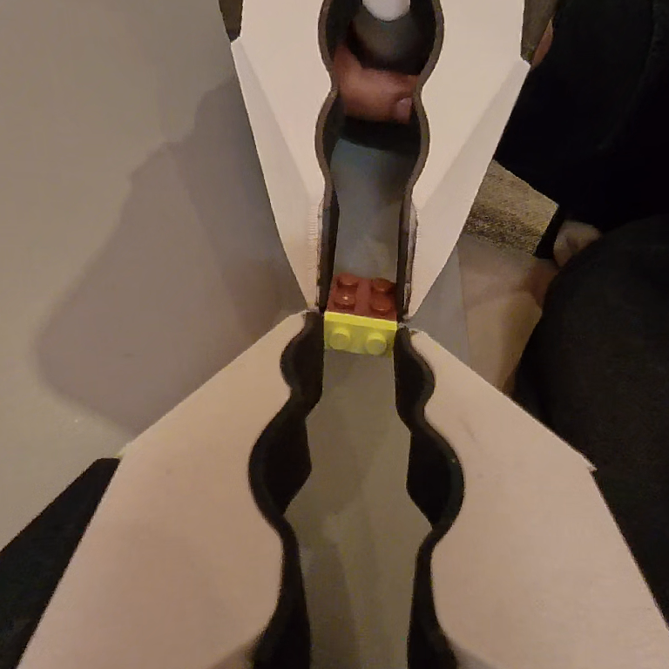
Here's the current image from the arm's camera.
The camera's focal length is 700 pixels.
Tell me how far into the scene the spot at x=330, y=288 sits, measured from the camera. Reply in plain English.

Looks like 162 millimetres.

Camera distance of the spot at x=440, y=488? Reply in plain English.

Depth: 101 millimetres.

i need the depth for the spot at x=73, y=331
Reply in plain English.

I'd say 181 millimetres.

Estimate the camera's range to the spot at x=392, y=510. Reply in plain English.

The spot at x=392, y=510 sits about 186 millimetres away.

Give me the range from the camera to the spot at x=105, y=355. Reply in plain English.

Looks like 181 millimetres.

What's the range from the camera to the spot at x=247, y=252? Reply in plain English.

220 millimetres from the camera.

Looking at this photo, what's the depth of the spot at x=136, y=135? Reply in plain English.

Depth: 231 millimetres.

